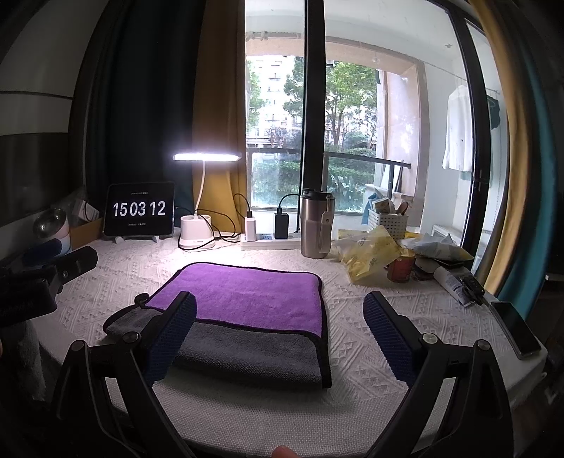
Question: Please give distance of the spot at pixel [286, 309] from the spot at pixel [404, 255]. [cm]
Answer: Best guess: 26.7 cm.

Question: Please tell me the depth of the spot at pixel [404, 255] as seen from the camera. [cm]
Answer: 39.6 cm, roughly.

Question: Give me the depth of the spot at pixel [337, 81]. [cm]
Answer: About 202.1 cm.

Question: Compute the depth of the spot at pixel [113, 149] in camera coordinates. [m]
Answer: 0.587 m.

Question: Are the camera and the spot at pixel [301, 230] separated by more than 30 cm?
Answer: yep

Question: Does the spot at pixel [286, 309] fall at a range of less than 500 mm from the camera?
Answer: yep

